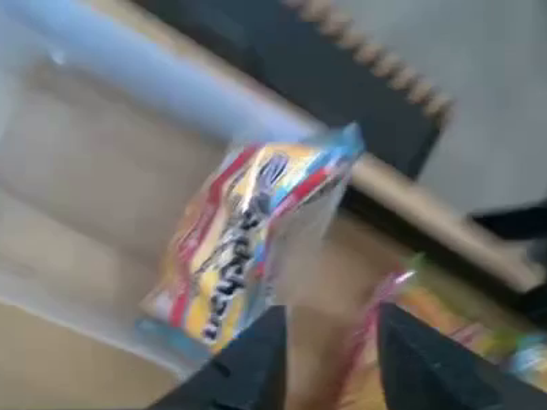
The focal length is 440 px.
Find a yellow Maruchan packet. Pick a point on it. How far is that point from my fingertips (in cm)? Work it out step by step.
Where the fingertips would meet: pixel (337, 321), depth: about 10.9 cm
Yellow Maruchan packet: pixel (276, 184), depth: about 19.9 cm
Forward = object depth - fingertip depth = 19.9 - 10.9 = 9.0 cm
Right of the fingertips: about -1.9 cm
Down from the fingertips: about -4.6 cm
Straight-line distance = sqrt(forward^2 + right^2 + down^2) = sqrt(9.0^2 + (-1.9)^2 + (-4.6)^2) = 10.3 cm
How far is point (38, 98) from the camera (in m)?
0.262
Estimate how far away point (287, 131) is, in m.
0.232
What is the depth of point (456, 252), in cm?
32.9
